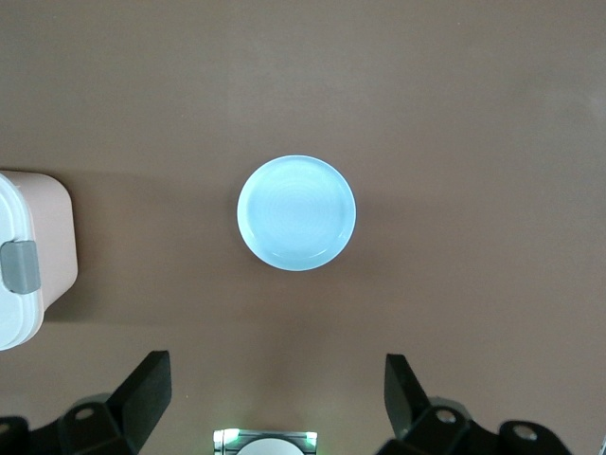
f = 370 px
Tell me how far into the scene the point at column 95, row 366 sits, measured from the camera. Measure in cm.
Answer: About 65.1cm.
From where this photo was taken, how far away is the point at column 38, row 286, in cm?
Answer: 45.2cm.
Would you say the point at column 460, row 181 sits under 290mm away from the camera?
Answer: no
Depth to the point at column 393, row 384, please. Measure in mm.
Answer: Its depth is about 134mm.
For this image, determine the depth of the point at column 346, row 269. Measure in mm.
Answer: Looks like 618mm.
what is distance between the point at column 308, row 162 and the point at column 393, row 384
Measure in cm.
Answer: Close to 45.9cm.
